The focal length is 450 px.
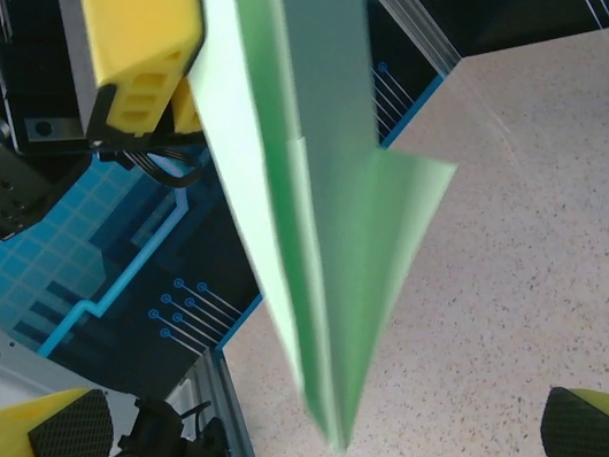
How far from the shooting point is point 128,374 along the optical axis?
839 mm

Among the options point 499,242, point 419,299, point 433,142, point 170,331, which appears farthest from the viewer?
point 170,331

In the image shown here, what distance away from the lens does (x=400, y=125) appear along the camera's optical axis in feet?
2.903

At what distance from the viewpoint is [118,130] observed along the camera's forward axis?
0.174 m

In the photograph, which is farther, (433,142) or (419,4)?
(419,4)

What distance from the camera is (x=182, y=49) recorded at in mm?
139

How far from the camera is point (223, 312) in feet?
2.865

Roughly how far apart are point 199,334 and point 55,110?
727 mm

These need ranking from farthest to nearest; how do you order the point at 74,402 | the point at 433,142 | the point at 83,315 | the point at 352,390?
the point at 83,315 > the point at 433,142 > the point at 352,390 > the point at 74,402

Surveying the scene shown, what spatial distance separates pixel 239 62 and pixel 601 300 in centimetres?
35.3

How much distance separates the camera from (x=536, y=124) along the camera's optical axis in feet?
1.803

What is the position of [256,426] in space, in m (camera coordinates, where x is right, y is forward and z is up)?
(-0.063, 0.586, -0.262)

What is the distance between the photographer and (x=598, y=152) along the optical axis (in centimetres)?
44.6

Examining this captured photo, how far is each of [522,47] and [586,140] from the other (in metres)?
0.304

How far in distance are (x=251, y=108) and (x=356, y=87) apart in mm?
33

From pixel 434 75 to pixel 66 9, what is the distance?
2.802 ft

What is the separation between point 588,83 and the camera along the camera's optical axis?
1.723 ft

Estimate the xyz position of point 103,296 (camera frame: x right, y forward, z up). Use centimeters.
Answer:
(-35.3, 79.8, -12.1)

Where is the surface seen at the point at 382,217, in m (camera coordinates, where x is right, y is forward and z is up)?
(0.022, 0.130, 0.003)

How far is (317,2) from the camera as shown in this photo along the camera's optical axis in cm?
12.0

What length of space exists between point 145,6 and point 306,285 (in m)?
0.095

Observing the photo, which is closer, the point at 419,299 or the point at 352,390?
the point at 352,390

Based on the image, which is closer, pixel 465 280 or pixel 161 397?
pixel 465 280
